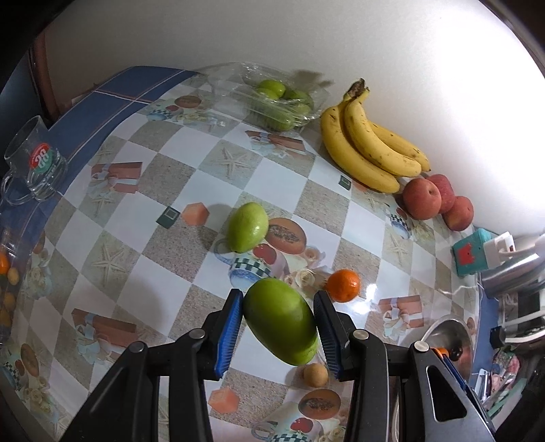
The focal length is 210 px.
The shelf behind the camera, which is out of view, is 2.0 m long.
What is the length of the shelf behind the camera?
2.0 m
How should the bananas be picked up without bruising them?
Grip the bunch gently near the stem end, where it is firmest, and avoid squeezing the soft middle.
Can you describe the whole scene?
A black gripper reaches over a patterned table and holds a green fruit between its fingers. Around it are a bunch of yellow bananas, reddish round produce and other loose pieces of fruit. A clear bowl of green fruit sits near the back, and a clear glass mug stands at the left.
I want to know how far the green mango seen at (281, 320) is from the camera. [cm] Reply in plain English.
I'd say 9.9 cm.
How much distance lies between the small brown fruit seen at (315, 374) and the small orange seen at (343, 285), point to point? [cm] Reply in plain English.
Just about 9.5 cm.
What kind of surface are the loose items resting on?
They rest on a table surface with a checkered, tile-like pattern and a dark blue border.
